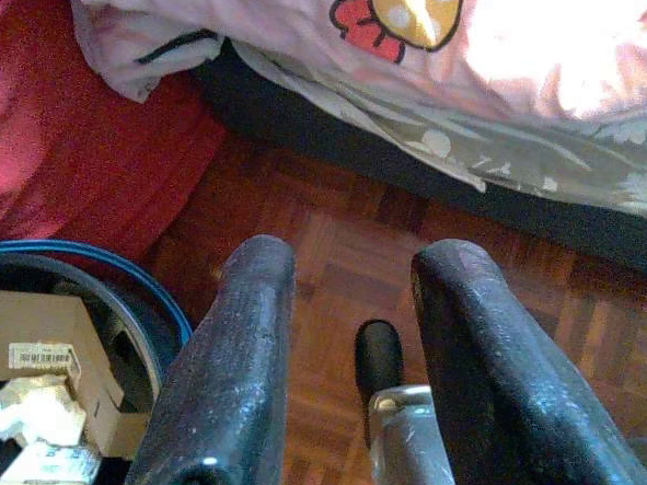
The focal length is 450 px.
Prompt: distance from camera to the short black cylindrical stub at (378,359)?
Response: That's 26 in.

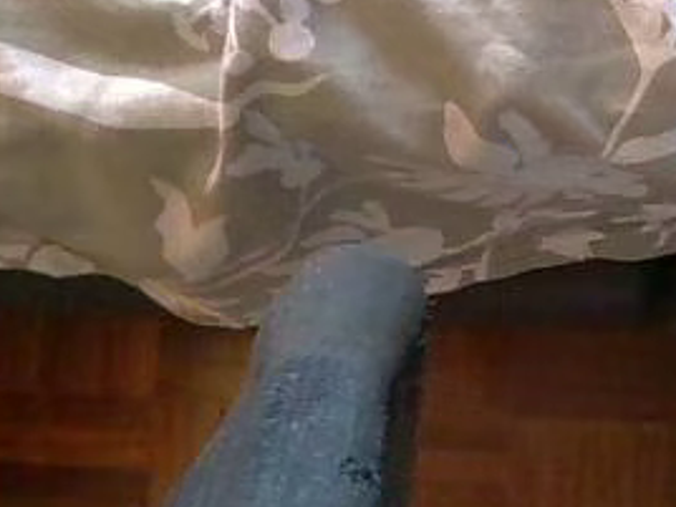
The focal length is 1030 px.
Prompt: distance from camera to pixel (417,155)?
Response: That's 12 in.

